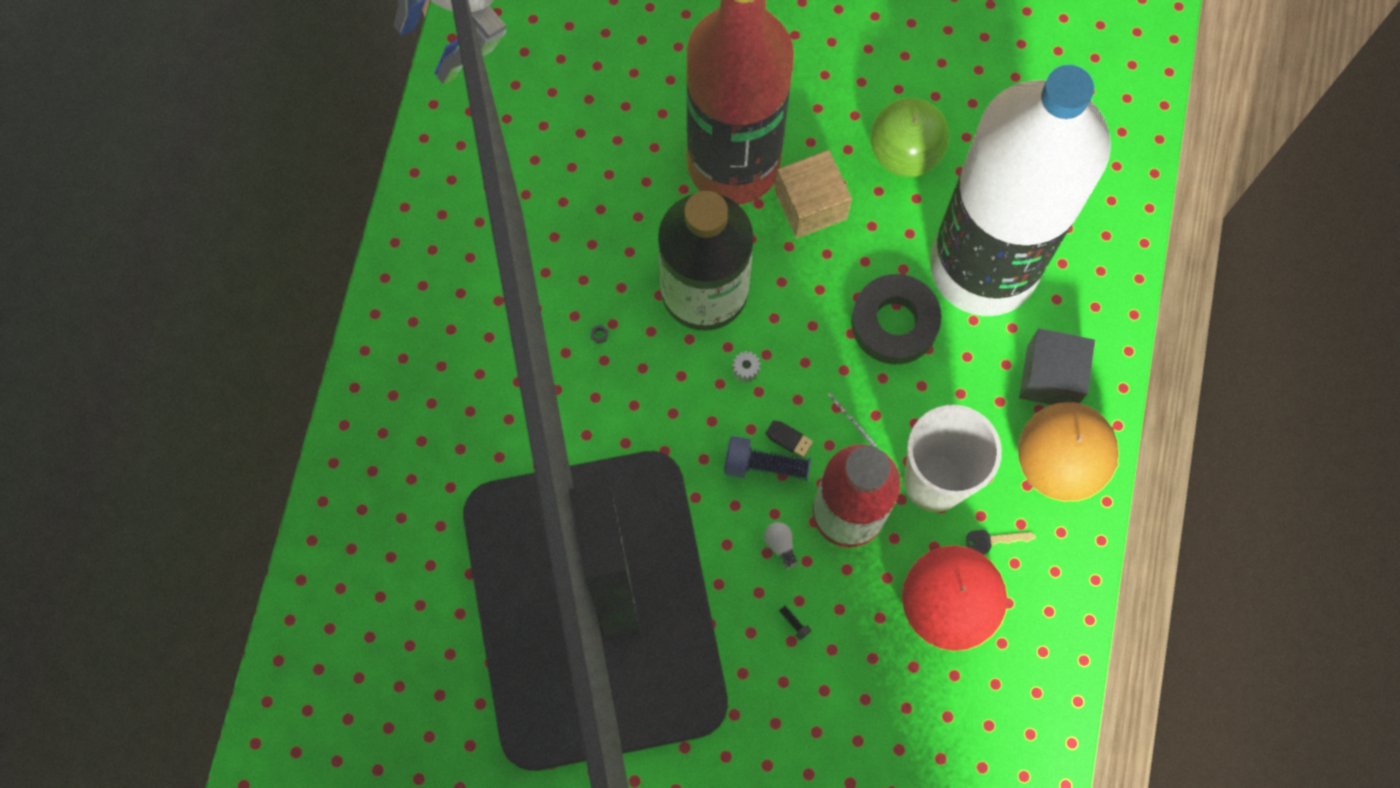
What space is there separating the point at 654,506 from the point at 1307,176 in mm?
904

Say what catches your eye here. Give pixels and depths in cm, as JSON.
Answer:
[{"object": "bottle", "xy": [705, 260], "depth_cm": 119.1}, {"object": "key", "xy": [987, 540], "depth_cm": 126.4}]

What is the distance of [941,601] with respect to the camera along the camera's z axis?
1.186m

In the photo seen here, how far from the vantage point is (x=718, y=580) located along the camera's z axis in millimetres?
1258

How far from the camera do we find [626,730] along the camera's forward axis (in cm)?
121.7

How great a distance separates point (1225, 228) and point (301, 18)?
1.158m

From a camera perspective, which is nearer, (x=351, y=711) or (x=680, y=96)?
(x=351, y=711)

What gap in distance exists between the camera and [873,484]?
3.701ft

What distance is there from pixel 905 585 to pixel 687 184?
37.2cm

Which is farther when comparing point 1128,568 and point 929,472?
point 1128,568

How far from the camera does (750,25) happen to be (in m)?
1.106

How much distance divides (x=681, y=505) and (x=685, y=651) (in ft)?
0.362

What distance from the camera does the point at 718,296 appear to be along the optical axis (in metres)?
1.238

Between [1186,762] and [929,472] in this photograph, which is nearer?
[929,472]

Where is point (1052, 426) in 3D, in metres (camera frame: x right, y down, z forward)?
(0.260, 0.024, 1.226)

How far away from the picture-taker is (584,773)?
3.996 ft

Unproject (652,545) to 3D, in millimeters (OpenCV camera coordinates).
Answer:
(-36, 114, 1255)

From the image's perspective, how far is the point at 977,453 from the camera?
122.7 cm
